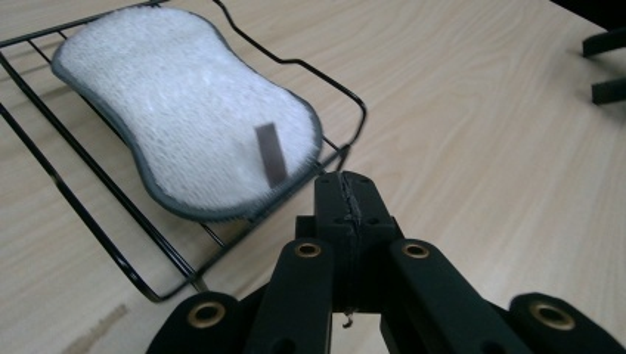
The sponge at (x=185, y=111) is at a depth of 16.5 centimetres.
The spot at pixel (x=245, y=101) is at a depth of 17.6 centimetres.
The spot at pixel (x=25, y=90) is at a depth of 21.5 centimetres.
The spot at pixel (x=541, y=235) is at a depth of 23.3 centimetres.
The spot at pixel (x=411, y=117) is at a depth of 27.6 centimetres.
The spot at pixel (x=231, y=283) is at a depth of 17.3 centimetres.
